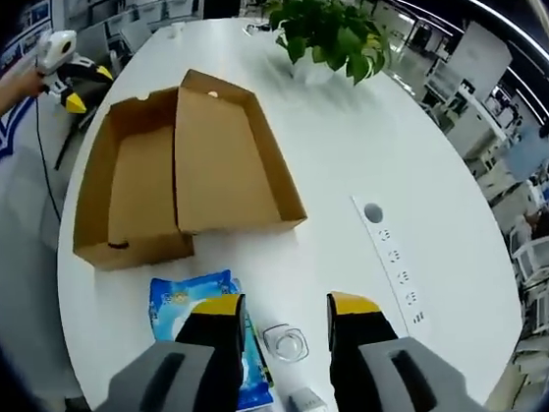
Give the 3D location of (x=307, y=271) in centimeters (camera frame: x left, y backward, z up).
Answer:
(-4.6, -27.9, -9.3)

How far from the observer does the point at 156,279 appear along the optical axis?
7.89 inches

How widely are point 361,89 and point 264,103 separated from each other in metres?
0.389

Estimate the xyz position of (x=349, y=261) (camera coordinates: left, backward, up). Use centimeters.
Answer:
(-11.3, -29.4, -8.4)

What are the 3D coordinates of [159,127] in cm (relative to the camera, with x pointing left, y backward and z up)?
(24.7, -37.0, 16.6)

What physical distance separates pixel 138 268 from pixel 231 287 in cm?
14.8

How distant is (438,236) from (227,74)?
701 millimetres

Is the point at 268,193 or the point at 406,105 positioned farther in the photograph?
the point at 406,105

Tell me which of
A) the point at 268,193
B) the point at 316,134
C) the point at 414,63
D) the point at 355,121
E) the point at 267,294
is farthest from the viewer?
the point at 414,63

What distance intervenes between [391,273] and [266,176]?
26.3 cm

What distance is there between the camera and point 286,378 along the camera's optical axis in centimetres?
20.0

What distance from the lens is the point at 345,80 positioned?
61.0 cm

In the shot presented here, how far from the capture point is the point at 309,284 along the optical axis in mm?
270

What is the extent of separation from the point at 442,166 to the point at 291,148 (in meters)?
0.479

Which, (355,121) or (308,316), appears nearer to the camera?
(308,316)

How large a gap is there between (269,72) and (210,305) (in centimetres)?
65.5

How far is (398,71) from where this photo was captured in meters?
3.111

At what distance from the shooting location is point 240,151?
0.322 m

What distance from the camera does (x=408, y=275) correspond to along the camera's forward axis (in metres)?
0.290

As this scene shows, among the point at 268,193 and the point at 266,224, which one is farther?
the point at 268,193

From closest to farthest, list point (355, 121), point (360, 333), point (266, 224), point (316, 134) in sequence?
1. point (360, 333)
2. point (266, 224)
3. point (316, 134)
4. point (355, 121)

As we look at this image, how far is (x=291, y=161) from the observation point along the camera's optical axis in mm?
373

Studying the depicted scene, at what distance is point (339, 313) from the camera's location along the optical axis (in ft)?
0.278
